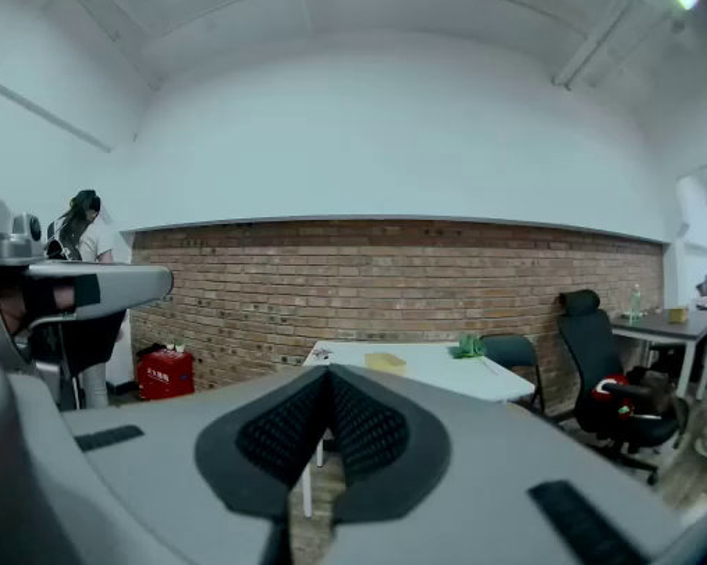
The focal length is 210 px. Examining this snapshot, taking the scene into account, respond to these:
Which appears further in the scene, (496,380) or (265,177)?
(265,177)

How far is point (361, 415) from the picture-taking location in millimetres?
82

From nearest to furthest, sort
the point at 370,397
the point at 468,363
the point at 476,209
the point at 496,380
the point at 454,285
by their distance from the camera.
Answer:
the point at 370,397
the point at 496,380
the point at 468,363
the point at 476,209
the point at 454,285

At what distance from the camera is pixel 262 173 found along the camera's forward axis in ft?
3.304

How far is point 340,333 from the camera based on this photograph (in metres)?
1.146

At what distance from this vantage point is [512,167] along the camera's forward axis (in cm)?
97.6

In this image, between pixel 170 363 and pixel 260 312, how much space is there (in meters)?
0.703

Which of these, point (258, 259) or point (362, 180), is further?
point (258, 259)

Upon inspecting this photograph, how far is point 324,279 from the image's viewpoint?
115.0 centimetres

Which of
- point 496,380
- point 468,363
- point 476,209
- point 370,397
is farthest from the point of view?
point 476,209

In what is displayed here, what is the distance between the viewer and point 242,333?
116.5 centimetres

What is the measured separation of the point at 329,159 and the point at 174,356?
156.9 centimetres

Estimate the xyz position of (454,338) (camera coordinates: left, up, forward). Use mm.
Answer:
(-563, -318, 1127)

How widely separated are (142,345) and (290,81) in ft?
7.623

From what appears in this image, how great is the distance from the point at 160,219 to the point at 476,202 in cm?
195.5

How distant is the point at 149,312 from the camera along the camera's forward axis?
1193 mm

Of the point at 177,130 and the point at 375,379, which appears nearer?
the point at 375,379

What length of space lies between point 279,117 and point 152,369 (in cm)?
185.4

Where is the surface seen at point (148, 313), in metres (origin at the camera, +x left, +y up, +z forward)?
(1.582, -0.289, 1.193)

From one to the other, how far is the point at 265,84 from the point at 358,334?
1.767 m

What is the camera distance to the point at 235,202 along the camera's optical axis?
1.016m

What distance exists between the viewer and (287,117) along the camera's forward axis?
3.276 ft

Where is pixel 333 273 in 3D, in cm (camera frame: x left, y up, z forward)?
(11.0, 4.9, 114.7)
